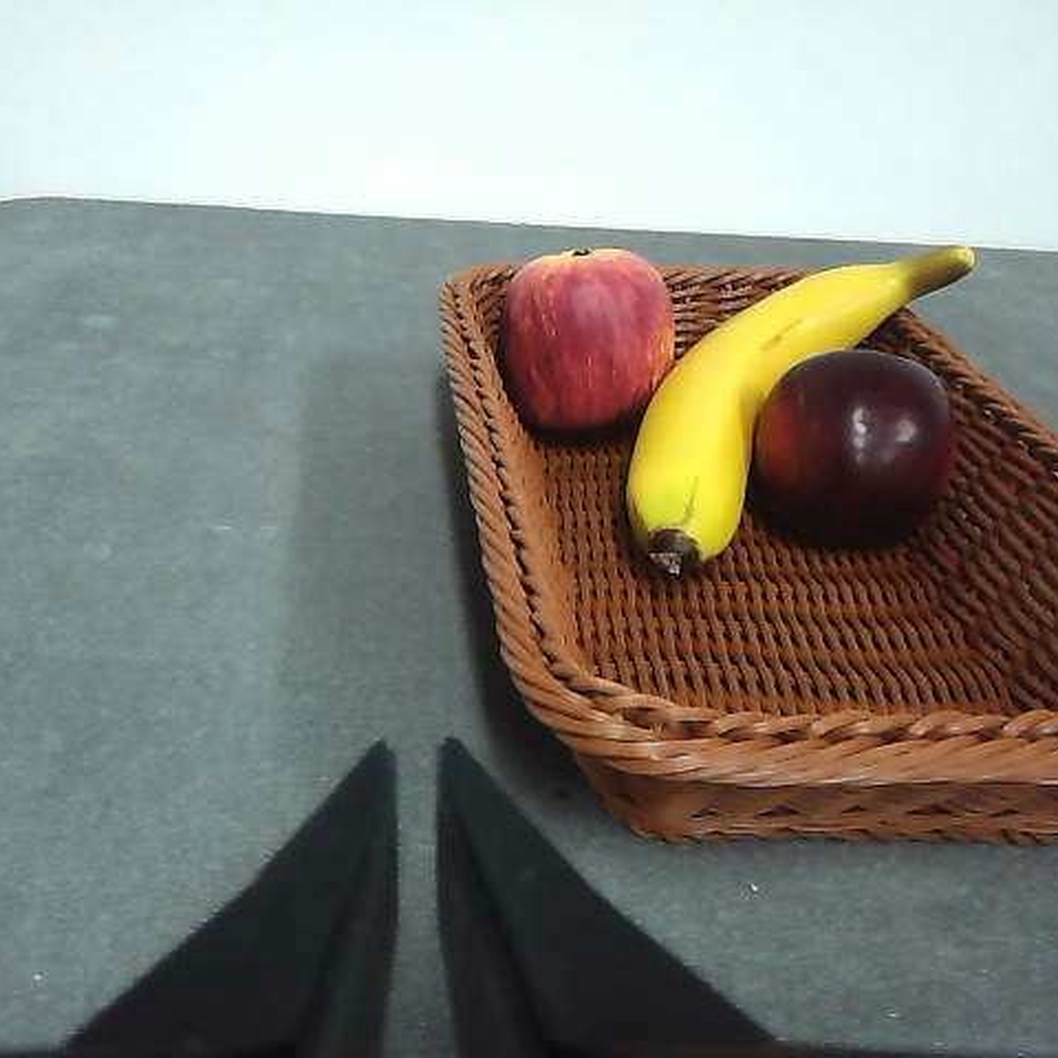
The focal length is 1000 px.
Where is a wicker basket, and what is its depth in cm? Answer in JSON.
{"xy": [913, 688], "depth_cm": 29.4}
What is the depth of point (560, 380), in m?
0.37
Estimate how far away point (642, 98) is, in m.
0.65
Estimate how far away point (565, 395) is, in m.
0.37
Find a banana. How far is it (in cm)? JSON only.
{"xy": [688, 474], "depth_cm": 32.0}
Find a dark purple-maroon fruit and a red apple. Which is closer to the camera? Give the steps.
Dark purple-maroon fruit: at (854, 430), depth ~ 32.0 cm
Red apple: at (585, 325), depth ~ 36.4 cm
Depths: 32.0 < 36.4
Closer: dark purple-maroon fruit
